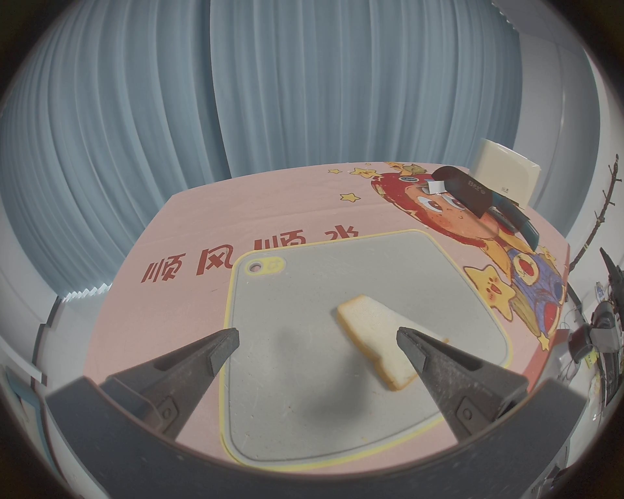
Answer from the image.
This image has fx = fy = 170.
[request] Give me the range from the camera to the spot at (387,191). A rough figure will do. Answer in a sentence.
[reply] The distance between the lens and the spot at (387,191) is 33cm.
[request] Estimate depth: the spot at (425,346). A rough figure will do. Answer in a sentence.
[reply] From where the picture was taken, the spot at (425,346) is about 6cm away.
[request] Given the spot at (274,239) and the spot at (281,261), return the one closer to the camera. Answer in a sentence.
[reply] Between the spot at (274,239) and the spot at (281,261), the one more in the foreground is the spot at (281,261).
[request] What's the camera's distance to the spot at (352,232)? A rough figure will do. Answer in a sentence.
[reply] The estimated depth of the spot at (352,232) from the camera is 23cm.
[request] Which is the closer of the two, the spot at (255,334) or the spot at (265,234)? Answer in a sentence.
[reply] Looking at the spot at (255,334) and the spot at (265,234), the camera sits closer to the spot at (255,334).
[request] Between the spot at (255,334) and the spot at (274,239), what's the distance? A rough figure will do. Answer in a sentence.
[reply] The vector from the spot at (255,334) to the spot at (274,239) has a length of 13cm.
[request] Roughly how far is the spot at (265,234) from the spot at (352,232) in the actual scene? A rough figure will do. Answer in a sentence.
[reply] The direct distance between the spot at (265,234) and the spot at (352,232) works out to 12cm.
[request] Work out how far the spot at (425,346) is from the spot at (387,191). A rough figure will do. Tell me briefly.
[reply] Straight-line distance, the spot at (425,346) to the spot at (387,191): 33cm.
